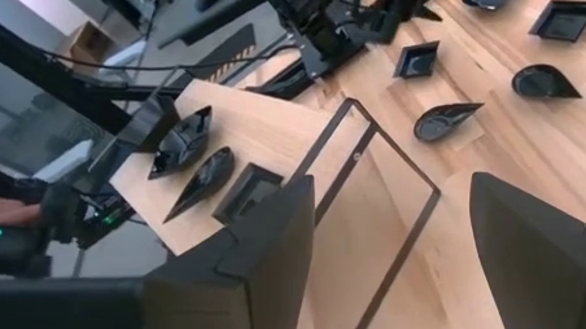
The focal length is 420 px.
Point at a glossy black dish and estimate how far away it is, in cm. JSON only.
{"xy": [213, 174], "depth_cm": 43.5}
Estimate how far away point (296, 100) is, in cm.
74.4
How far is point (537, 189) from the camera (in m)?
0.412
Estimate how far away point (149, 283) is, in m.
0.035
